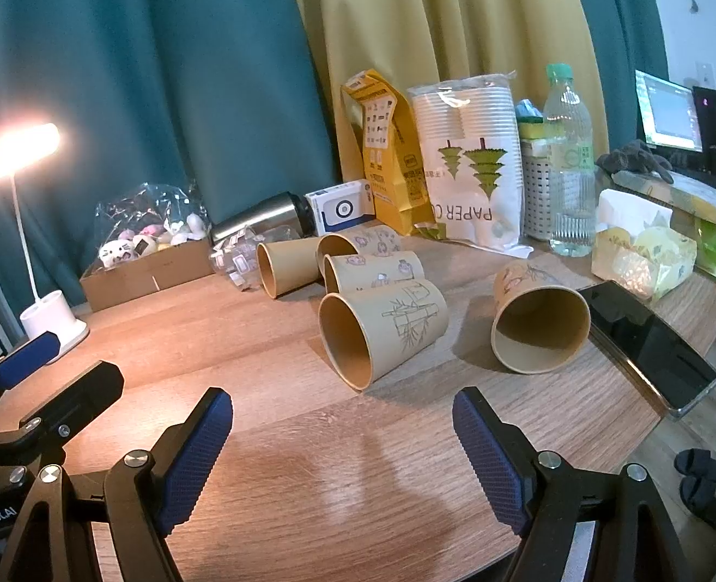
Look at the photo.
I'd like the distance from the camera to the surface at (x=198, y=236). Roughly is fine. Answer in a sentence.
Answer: Relative to the camera, the surface at (x=198, y=236) sits at a depth of 53 cm.
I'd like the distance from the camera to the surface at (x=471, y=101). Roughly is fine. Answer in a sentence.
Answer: Relative to the camera, the surface at (x=471, y=101) sits at a depth of 35 cm.
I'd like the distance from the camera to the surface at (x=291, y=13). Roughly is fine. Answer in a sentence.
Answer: Relative to the camera, the surface at (x=291, y=13) sits at a depth of 45 cm.
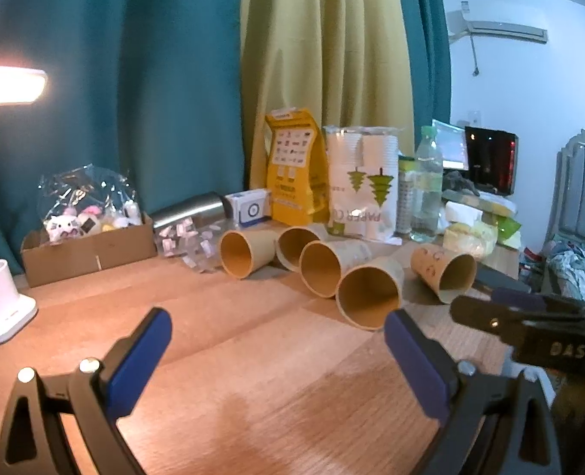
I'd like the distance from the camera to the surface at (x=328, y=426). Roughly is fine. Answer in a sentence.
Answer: Relative to the camera, the surface at (x=328, y=426) sits at a depth of 16 cm.
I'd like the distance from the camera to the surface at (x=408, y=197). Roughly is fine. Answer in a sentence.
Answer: Relative to the camera, the surface at (x=408, y=197) sits at a depth of 51 cm.
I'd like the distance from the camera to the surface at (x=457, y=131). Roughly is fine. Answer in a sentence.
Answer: Relative to the camera, the surface at (x=457, y=131) sits at a depth of 142 cm.
